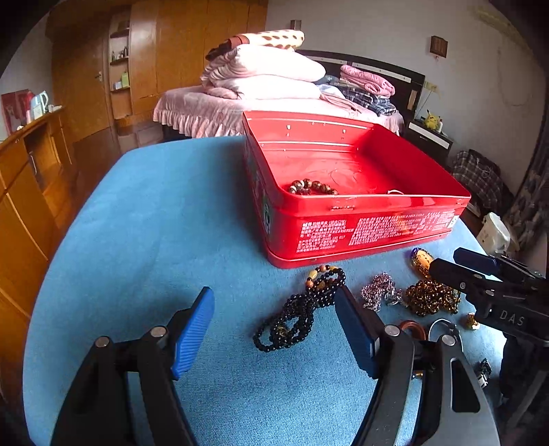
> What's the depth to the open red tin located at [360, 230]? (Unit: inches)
5.9 inches
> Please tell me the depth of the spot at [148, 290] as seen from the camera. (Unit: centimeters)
13.7 centimeters
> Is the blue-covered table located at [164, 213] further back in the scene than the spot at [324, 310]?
yep
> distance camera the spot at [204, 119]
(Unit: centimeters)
103.2 centimeters
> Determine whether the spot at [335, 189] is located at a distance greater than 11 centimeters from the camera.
yep
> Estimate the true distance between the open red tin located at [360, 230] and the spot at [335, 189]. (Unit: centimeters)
11.9 centimeters
